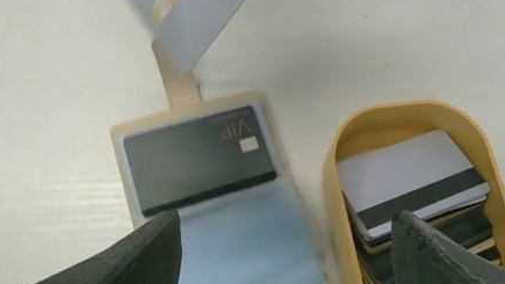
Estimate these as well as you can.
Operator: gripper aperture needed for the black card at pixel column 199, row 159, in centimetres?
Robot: 5.2 centimetres
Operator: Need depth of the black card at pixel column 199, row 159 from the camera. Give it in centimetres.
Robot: 31.7 centimetres
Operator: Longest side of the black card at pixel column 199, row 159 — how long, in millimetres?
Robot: 87 millimetres
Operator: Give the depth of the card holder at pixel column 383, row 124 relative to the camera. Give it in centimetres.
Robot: 32.5 centimetres
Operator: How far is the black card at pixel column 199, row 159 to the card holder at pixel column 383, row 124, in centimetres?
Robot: 12.0 centimetres
